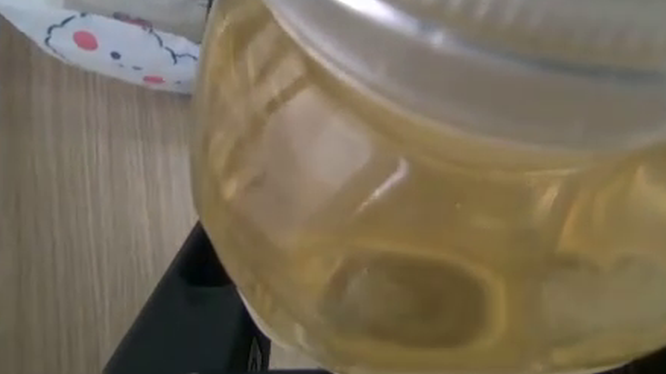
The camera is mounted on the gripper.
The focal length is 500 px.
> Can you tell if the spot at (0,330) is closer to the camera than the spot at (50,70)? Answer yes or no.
Yes
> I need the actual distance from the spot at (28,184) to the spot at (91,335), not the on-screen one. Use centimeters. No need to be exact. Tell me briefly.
They're about 10 centimeters apart.
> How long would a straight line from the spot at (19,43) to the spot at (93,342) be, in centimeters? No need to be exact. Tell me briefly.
I get 21 centimeters.
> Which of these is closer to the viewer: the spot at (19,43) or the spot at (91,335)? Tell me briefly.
The spot at (91,335) is nearer.
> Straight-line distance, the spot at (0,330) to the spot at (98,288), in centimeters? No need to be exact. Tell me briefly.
My estimate is 5 centimeters.
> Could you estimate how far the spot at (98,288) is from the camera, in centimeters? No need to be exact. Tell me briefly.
It's roughly 30 centimeters from the lens.
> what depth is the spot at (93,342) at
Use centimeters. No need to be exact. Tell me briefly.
It's 28 centimeters away.
